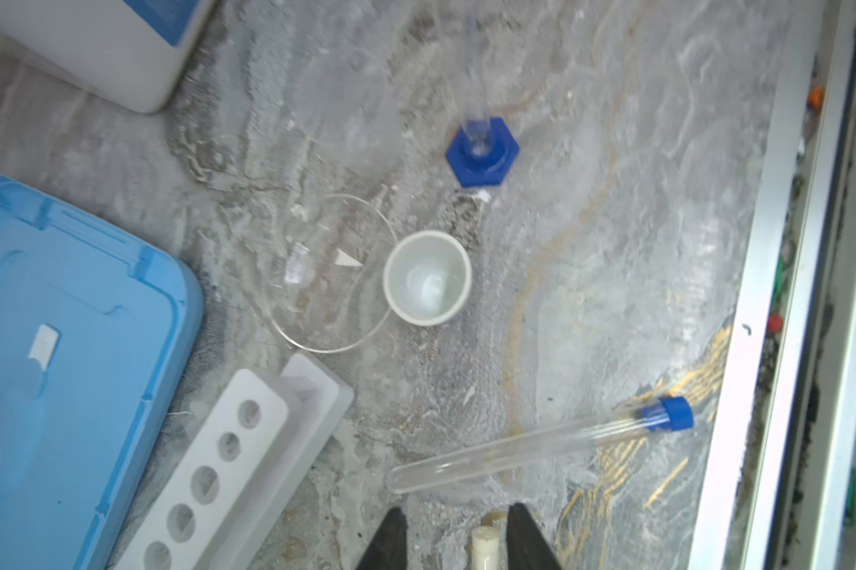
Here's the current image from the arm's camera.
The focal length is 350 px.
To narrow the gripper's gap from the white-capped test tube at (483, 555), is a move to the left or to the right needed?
Right
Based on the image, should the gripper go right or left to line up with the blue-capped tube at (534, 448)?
Right
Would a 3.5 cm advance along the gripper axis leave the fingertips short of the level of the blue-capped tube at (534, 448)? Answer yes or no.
Yes
